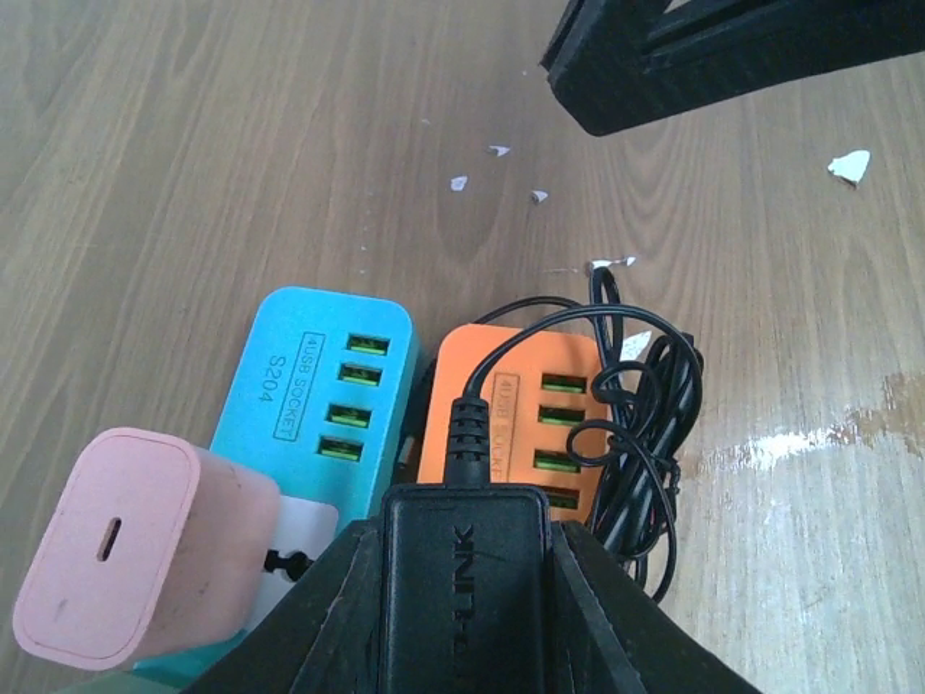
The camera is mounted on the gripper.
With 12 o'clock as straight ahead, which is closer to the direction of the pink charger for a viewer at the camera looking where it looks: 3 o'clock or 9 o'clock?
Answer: 9 o'clock
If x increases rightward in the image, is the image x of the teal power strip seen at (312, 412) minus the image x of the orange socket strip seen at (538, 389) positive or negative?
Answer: negative
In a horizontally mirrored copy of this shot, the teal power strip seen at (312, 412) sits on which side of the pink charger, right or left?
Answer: left
